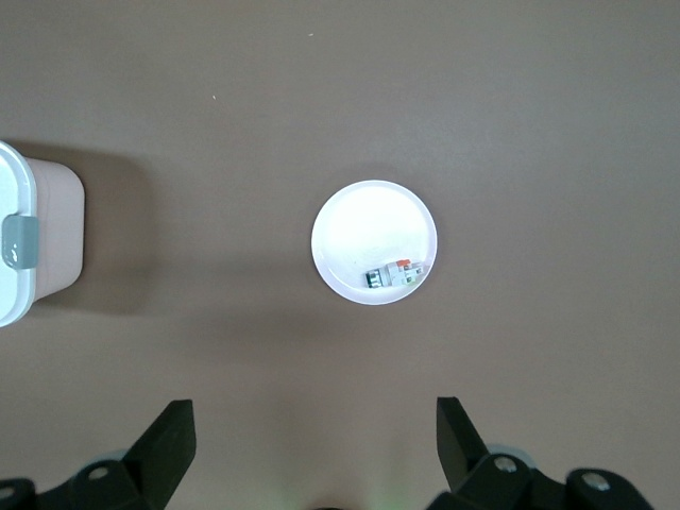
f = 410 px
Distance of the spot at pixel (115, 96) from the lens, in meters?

Roughly 0.61 meters.

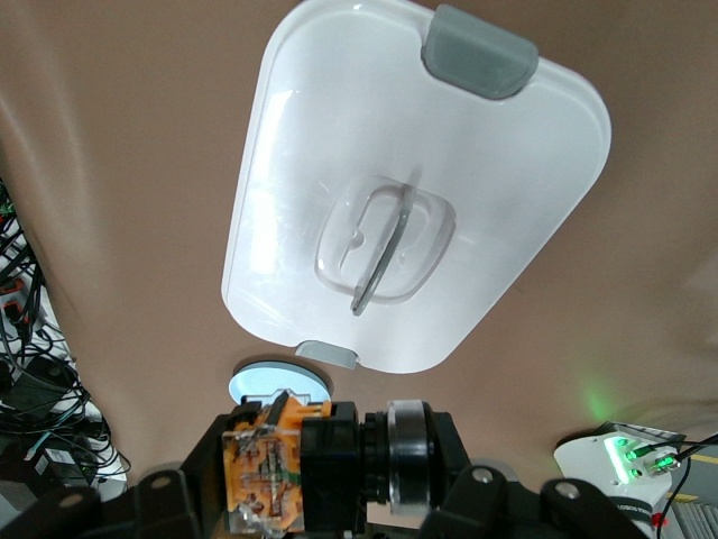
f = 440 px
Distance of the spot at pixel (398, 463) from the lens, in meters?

Roughly 0.13 meters.

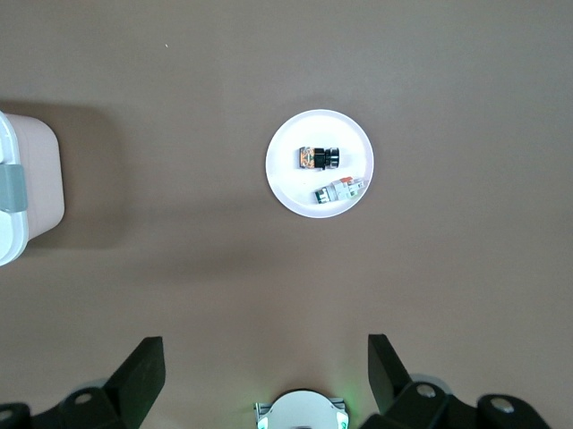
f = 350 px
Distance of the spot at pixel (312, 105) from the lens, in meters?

Roughly 0.59 meters.

